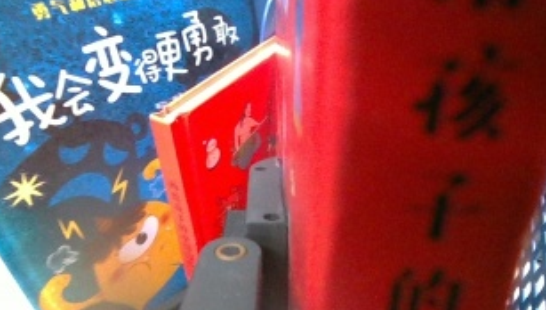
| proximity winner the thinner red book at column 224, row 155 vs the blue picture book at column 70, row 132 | thinner red book |
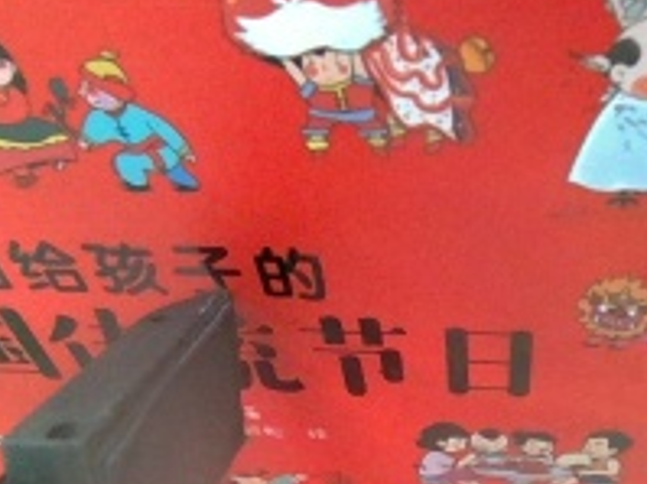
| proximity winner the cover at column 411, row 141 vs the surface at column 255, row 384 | cover at column 411, row 141 |
